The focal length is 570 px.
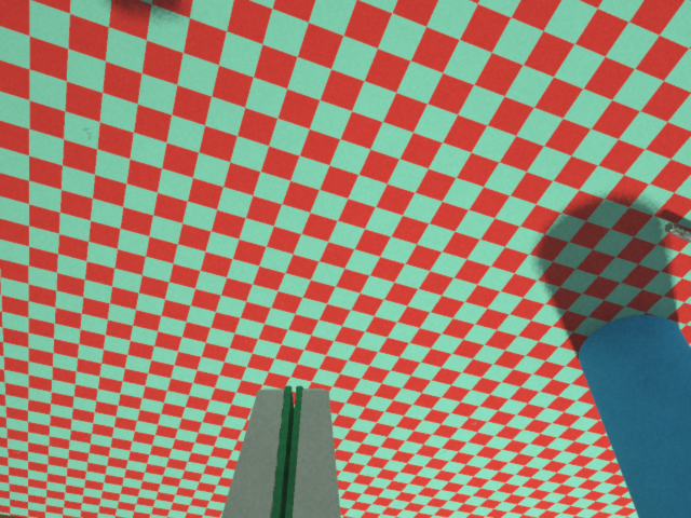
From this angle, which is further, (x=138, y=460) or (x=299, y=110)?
(x=138, y=460)

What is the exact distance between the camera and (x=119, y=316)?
0.647ft

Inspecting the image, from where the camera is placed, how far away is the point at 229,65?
0.138 meters

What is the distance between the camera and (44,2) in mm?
128

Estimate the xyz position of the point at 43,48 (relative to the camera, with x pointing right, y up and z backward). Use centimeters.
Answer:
(-7.2, 5.0, -13.5)

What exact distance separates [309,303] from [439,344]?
0.168 feet

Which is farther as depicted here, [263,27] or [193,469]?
[193,469]

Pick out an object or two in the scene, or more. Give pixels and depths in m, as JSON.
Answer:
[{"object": "cylinder", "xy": [645, 408], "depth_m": 0.171}]

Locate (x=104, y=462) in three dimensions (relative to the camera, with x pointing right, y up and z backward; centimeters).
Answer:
(-11.2, -9.4, -26.2)

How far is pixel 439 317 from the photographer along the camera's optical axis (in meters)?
0.197

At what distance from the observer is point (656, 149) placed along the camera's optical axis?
0.501 ft

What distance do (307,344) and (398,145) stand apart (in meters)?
0.087

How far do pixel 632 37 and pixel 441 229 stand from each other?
6.9cm

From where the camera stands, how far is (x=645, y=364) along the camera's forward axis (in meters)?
0.180

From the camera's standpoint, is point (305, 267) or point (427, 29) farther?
point (305, 267)

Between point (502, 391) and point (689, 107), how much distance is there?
0.124 m

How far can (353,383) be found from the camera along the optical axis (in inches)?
8.74

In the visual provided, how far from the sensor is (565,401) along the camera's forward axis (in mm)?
229
